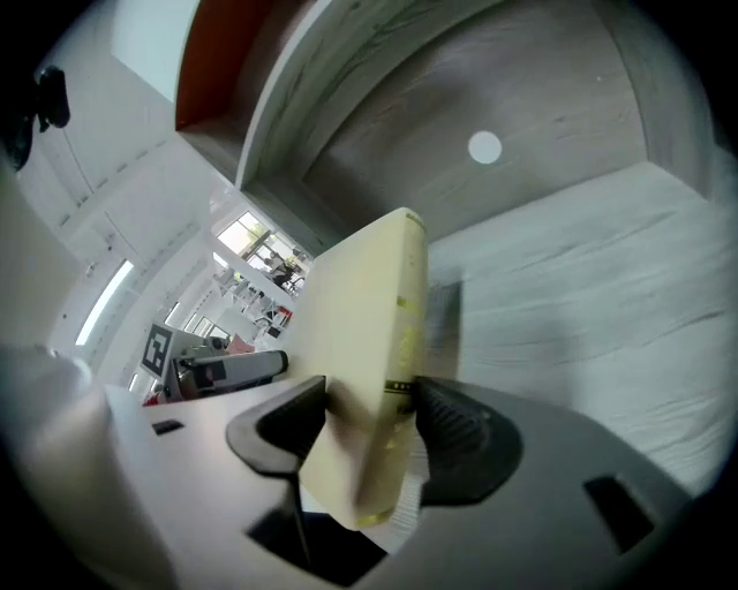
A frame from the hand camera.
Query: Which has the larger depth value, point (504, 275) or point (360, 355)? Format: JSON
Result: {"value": "point (504, 275)"}
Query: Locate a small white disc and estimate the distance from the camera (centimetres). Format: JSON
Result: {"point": [484, 146], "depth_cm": 18}
